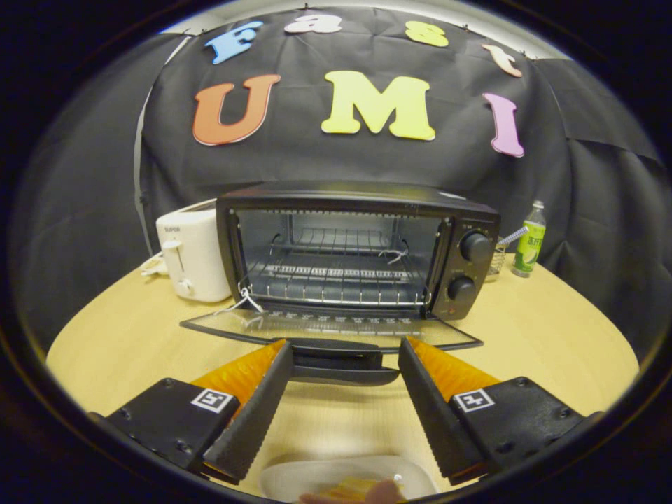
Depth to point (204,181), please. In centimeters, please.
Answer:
~61.1 centimeters
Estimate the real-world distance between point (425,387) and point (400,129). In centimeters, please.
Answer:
~71.1 centimeters
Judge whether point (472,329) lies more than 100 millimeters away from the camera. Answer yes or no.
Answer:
yes
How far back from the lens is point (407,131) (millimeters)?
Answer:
~573 millimeters
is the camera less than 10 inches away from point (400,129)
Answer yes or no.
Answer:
no
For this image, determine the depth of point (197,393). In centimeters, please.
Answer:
~6.2 centimeters
